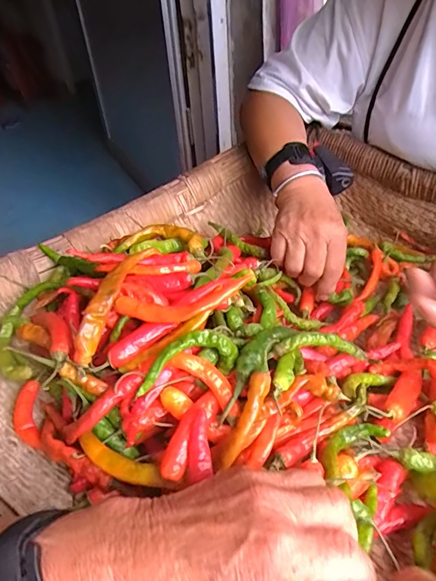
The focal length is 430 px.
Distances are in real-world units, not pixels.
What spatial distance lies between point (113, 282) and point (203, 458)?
0.14m

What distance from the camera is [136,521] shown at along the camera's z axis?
221mm

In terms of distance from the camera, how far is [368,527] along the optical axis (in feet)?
0.86

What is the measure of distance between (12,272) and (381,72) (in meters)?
0.50

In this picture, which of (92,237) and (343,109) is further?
(343,109)

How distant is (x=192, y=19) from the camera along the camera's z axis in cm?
83.0

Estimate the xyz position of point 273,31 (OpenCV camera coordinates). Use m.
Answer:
(0.110, -0.512, 0.848)

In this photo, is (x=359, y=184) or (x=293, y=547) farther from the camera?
(x=359, y=184)

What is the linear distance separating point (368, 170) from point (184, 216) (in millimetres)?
263

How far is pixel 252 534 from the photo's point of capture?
0.20 m

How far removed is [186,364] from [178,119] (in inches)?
33.31

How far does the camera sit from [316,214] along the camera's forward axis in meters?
0.44

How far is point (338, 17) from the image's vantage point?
20.00 inches

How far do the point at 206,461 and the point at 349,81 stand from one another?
493mm

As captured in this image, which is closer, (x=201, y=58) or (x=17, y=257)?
(x=17, y=257)

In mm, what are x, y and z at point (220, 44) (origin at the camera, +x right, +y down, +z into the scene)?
(5, -486, 847)

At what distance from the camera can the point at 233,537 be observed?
0.672ft

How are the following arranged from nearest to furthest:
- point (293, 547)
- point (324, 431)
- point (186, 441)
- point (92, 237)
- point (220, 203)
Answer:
point (293, 547)
point (186, 441)
point (324, 431)
point (92, 237)
point (220, 203)

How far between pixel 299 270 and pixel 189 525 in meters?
0.29

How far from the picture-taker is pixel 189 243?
1.258 ft

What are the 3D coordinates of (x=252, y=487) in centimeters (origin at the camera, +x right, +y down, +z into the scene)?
(1.8, 10.2, 22.3)

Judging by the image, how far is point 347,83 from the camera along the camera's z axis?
1.790ft

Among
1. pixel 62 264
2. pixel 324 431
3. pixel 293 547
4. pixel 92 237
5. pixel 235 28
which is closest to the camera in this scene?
pixel 293 547
